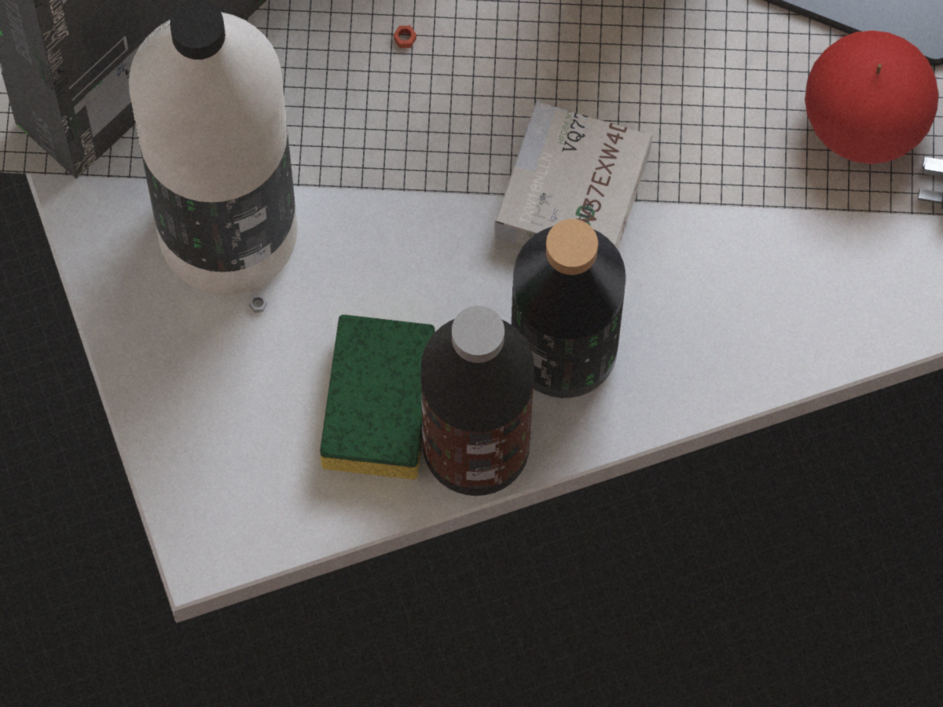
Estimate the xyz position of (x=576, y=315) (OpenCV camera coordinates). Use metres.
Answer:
(0.062, -0.022, 2.281)

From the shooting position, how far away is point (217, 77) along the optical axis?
7.135ft

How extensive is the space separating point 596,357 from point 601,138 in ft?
0.53

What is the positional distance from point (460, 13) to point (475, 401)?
0.36m

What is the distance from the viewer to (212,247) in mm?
2350

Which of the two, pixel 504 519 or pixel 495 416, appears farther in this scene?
pixel 504 519

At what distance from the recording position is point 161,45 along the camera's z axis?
218.7 cm

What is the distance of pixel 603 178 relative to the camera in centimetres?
242.4

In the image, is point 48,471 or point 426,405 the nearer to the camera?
point 426,405

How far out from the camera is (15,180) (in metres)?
3.28

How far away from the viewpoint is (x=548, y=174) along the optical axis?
2.42 m

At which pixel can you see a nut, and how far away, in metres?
(255, 299), 2.423 metres

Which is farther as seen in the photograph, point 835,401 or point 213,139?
point 835,401

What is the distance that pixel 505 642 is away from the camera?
3.14m

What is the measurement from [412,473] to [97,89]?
304 mm

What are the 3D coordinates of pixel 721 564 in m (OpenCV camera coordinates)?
(0.205, 0.173, 3.166)

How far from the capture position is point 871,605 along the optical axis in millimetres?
3155

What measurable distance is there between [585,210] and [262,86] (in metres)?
0.29
